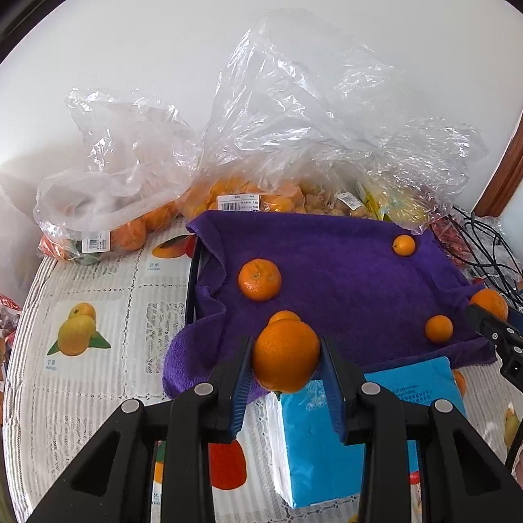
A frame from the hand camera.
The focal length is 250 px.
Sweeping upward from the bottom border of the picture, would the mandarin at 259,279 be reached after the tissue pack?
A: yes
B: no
A
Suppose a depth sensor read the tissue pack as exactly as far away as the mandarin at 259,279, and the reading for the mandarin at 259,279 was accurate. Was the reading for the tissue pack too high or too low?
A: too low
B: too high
B
